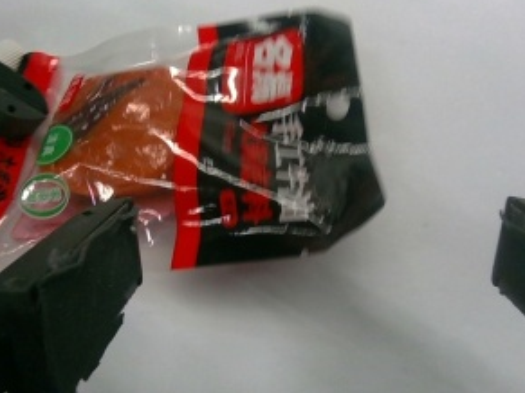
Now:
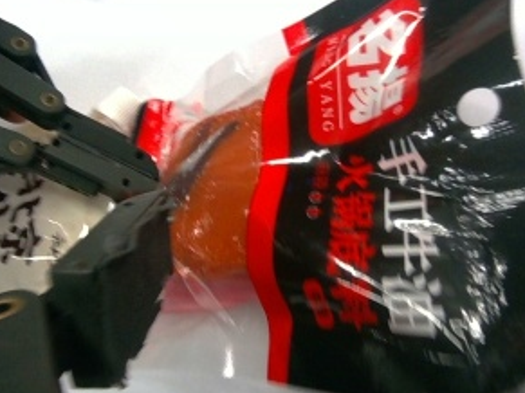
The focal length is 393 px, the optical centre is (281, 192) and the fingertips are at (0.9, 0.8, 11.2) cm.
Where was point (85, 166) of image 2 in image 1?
out of view
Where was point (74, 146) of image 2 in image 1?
out of view
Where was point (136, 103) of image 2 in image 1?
[20, 53]
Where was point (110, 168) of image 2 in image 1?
out of view
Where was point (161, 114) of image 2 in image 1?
[48, 67]
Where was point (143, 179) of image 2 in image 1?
[31, 109]
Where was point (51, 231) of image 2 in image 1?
out of view
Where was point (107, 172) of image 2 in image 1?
out of view
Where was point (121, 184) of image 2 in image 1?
[6, 110]
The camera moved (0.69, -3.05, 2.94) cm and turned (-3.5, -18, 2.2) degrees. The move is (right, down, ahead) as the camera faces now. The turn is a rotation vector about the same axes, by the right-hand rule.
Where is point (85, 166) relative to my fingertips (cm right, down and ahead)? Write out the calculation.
In image 1: out of view, so can't triangulate
Estimated depth ≈ 13.9 cm
Right of the camera = (x - centre x) · depth / focal length = (85 - 281) · 13.9 / 393 = -6.9 cm
Down from the camera = (y - centre y) · depth / focal length = (166 - 192) · 13.9 / 393 = -0.9 cm
From the fingertips = (right, down, depth) - fingertips = (-6.9, -0.9, 13.9) - (0.9, 0.8, 11.2) = (-7.8, -1.7, 2.7) cm
Between the fingers? no
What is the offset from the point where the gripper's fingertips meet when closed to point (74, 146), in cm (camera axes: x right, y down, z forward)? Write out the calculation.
In image 1: out of view, so can't triangulate
Estimated depth ≈ 13.9 cm
Right of the camera = (x - centre x) · depth / focal length = (74 - 281) · 13.9 / 393 = -7.3 cm
Down from the camera = (y - centre y) · depth / focal length = (146 - 192) · 13.9 / 393 = -1.6 cm
From the fingertips = (right, down, depth) - fingertips = (-7.3, -1.6, 13.9) - (0.9, 0.8, 11.2) = (-8.2, -2.4, 2.7) cm
Between the fingers? no
